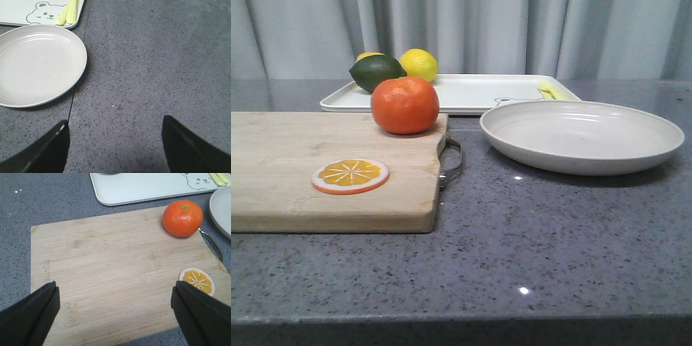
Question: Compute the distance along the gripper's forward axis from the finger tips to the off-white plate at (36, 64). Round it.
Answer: Projected onto the approach axis, the distance from the fingertips to the off-white plate at (36, 64) comes to 25 centimeters.

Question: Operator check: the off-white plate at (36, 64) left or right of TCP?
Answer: Aligning the TCP with the off-white plate at (36, 64) requires a shift to the left.

